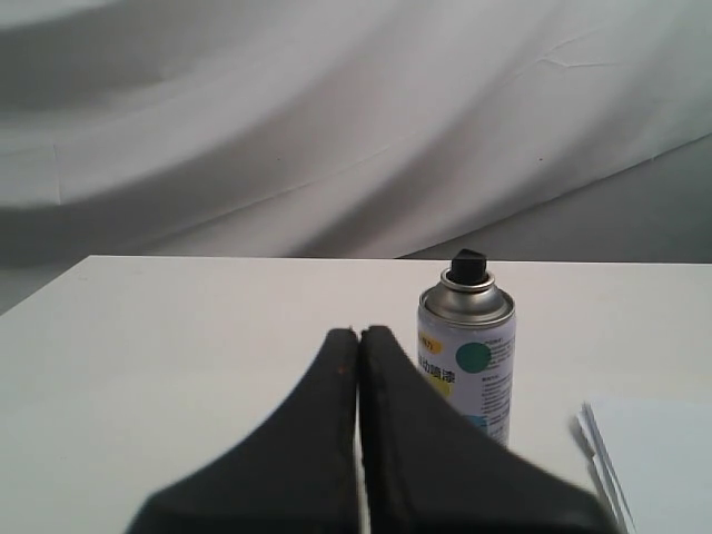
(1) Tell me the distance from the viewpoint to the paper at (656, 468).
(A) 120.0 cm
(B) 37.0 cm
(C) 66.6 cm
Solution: B
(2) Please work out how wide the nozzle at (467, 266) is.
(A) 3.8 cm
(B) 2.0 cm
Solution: B
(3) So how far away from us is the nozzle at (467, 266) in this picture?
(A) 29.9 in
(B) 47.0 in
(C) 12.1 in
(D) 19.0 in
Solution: C
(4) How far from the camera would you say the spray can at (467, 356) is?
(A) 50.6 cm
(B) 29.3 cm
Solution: B
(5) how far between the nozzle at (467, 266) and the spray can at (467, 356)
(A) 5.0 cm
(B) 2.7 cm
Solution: A
